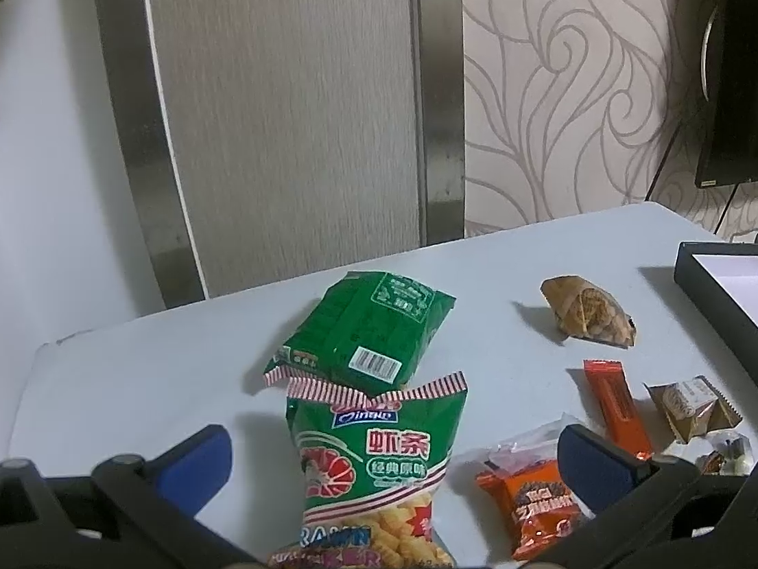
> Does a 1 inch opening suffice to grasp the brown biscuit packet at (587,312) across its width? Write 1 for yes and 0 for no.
0
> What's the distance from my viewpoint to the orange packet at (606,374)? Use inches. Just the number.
13.9
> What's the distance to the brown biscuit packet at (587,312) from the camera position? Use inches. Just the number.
15.5
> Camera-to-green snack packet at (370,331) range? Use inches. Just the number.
13.7
